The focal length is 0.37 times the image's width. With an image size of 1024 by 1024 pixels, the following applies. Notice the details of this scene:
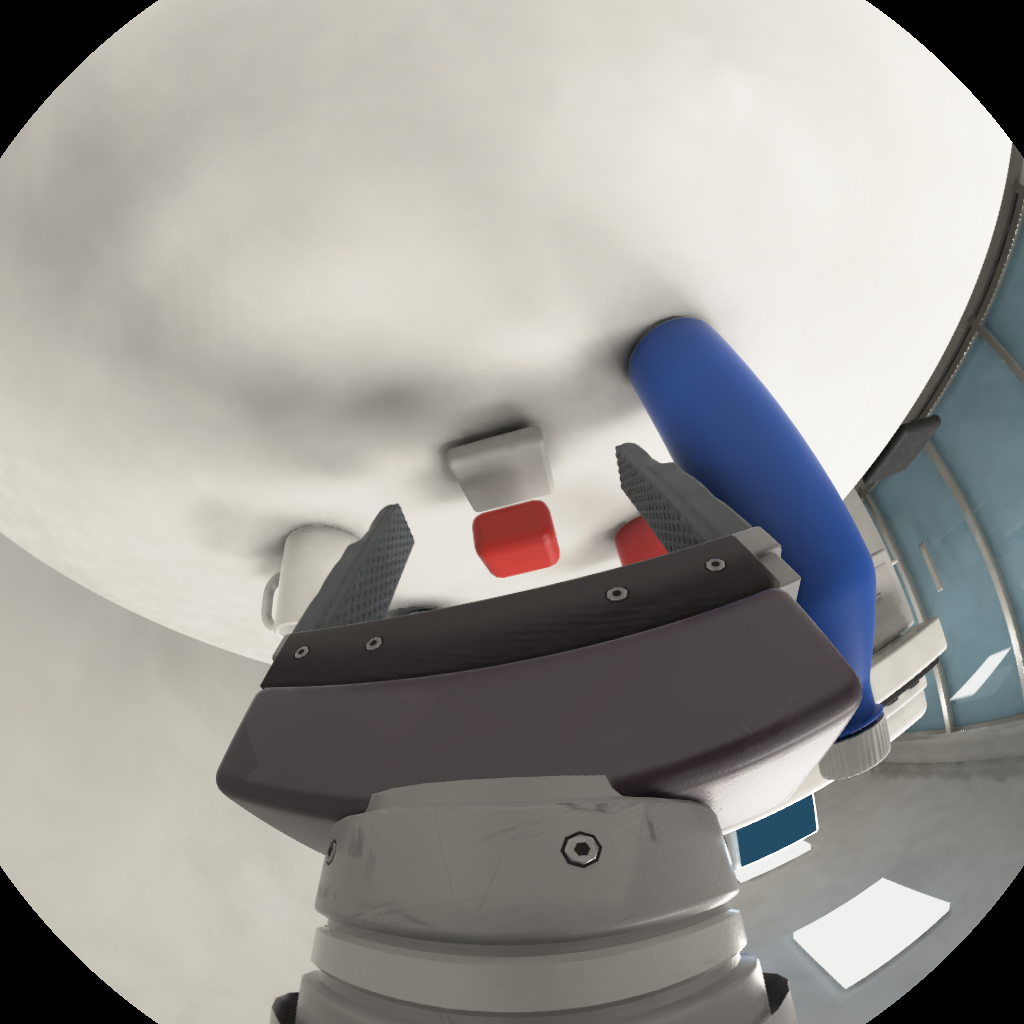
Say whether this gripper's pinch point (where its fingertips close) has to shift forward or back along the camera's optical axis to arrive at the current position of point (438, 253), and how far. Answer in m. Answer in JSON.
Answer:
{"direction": "back", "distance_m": 0.053}

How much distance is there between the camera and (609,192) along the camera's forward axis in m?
0.116

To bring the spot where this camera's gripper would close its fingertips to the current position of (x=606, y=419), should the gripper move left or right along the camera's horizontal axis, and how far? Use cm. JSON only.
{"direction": "right", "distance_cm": 6.4}

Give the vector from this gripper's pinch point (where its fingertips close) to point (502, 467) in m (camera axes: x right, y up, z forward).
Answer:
(-0.005, 0.019, 0.043)

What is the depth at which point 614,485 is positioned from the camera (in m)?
0.307

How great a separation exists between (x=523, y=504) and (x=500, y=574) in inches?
1.81

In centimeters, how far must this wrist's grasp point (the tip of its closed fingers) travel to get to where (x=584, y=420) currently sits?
8.8

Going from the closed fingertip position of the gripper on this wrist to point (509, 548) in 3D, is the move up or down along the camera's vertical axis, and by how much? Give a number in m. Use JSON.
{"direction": "down", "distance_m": 0.027}

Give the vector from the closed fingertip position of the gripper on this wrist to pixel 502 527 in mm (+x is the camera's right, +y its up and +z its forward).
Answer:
(-4, -16, 13)

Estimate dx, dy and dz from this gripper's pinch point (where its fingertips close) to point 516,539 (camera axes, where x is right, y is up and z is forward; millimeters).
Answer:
(3, -22, 9)

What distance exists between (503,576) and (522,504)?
4.8 centimetres

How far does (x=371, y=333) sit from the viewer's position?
0.160 metres

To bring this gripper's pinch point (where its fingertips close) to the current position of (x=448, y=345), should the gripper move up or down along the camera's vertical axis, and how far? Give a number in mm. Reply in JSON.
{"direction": "up", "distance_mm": 76}

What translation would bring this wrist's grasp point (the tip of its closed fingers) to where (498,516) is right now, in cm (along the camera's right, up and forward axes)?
(-0.6, -1.1, 1.7)

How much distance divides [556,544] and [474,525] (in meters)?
0.047

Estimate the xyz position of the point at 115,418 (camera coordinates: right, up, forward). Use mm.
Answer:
(-261, 62, 141)

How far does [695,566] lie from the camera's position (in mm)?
67

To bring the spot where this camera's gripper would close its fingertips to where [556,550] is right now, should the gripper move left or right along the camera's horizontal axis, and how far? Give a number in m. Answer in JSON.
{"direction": "right", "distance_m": 0.026}

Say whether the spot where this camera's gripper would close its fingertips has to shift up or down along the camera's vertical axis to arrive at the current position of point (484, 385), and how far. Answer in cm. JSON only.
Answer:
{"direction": "up", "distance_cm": 6.3}

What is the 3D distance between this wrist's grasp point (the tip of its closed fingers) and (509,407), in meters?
0.063
